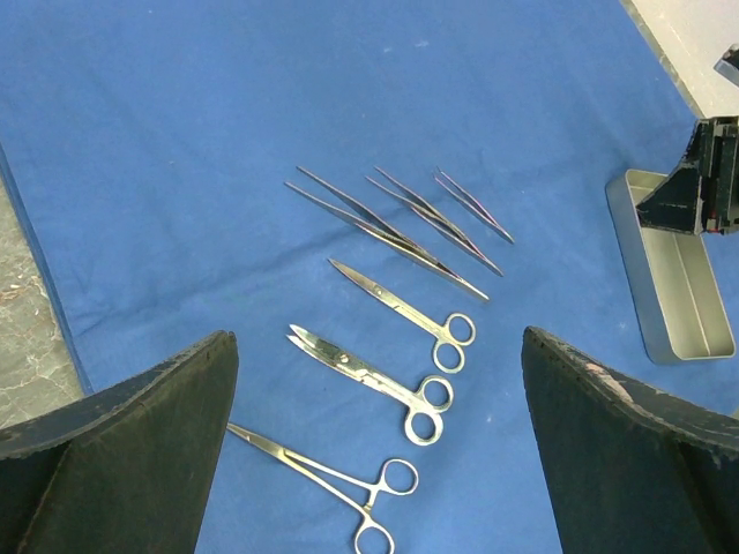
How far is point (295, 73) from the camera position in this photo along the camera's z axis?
442 mm

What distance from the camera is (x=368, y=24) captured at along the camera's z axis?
1.612 ft

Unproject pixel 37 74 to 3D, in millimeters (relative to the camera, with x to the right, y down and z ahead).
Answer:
(-240, -147, 365)

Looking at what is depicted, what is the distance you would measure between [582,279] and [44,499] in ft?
1.553

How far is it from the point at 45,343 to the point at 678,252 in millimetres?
580

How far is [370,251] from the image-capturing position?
40.6 cm

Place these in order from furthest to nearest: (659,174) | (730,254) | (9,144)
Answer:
(730,254)
(659,174)
(9,144)

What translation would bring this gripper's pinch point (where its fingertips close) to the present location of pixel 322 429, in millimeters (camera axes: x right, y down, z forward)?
(-35, 87, 198)

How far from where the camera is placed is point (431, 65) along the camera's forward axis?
0.500 metres

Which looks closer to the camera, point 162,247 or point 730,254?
point 162,247

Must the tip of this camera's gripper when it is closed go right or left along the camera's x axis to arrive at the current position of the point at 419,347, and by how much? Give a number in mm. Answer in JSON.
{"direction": "right", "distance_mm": 37}

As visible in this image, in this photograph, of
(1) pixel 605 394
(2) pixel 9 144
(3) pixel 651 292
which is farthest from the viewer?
(3) pixel 651 292

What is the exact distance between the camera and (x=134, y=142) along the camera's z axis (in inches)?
14.64

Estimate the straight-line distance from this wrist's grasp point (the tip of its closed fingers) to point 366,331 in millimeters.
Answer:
233

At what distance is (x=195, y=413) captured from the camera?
0.116m

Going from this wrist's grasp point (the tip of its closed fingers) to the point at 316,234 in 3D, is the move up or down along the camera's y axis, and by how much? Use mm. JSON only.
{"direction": "up", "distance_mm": 52}

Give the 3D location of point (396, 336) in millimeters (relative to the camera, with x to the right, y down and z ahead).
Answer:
(21, 46, 388)

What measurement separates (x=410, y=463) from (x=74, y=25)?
0.417 meters

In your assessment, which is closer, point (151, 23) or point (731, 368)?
point (151, 23)

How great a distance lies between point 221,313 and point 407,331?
0.140 metres

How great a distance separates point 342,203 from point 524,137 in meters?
0.221

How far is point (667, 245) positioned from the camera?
1.723 ft

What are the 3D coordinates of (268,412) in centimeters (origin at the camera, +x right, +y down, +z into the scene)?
(-6.8, 9.2, 33.9)

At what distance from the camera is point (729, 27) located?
62.3 centimetres

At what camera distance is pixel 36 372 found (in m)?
0.308

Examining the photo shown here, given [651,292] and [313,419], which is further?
[651,292]

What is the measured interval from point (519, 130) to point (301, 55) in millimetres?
228
